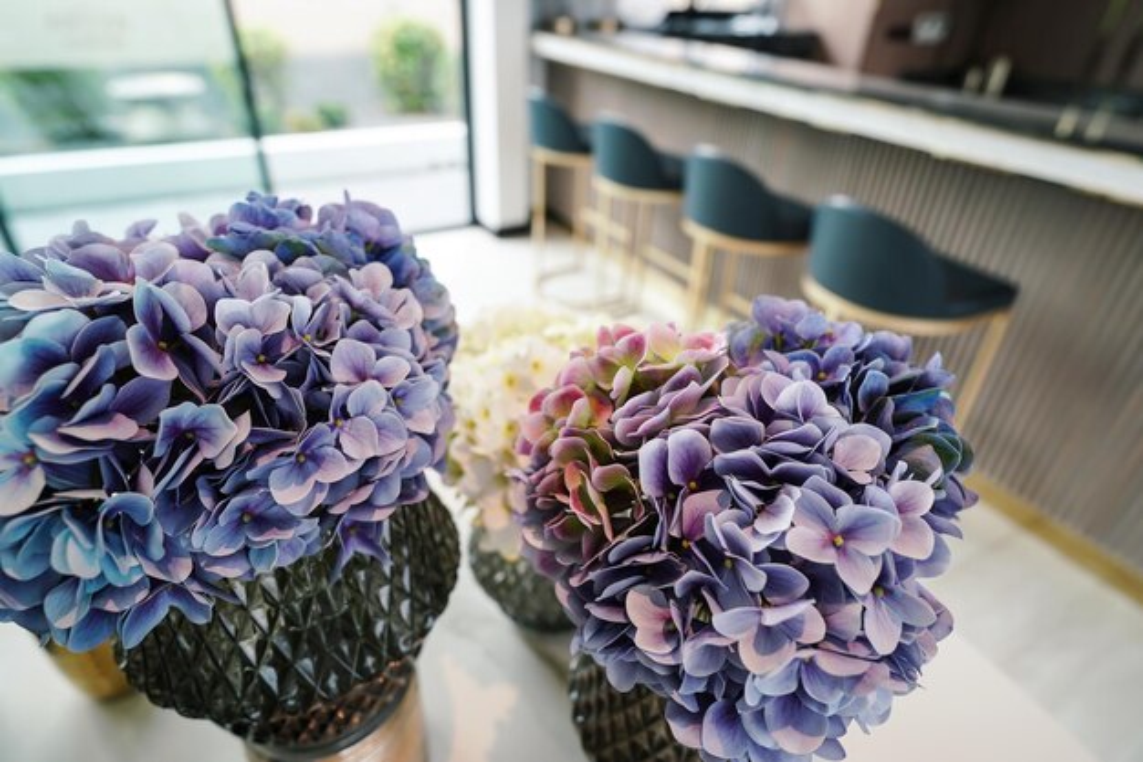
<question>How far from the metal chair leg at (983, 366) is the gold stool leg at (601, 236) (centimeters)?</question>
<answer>154.6 centimeters.</answer>
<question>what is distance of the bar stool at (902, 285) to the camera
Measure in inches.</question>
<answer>60.2 inches.</answer>
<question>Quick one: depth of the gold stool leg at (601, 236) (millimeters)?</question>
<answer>2941 millimeters.</answer>
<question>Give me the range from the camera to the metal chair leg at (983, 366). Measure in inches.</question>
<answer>70.3 inches.</answer>
